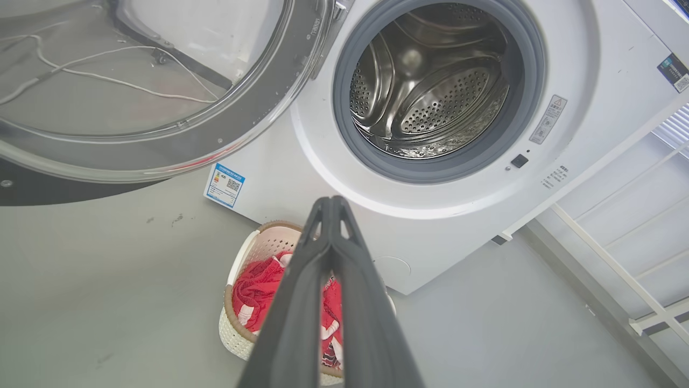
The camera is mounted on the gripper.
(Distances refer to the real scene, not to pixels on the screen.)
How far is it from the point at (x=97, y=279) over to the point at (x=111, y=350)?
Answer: From the point at (x=97, y=279) to the point at (x=111, y=350) it is 0.129 metres.
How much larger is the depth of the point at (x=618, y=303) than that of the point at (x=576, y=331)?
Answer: How much farther the point at (x=618, y=303) is than the point at (x=576, y=331) from the camera: 0.276 metres.
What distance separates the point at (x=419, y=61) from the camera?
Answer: The range from the camera to the point at (x=419, y=61) is 0.757 metres.
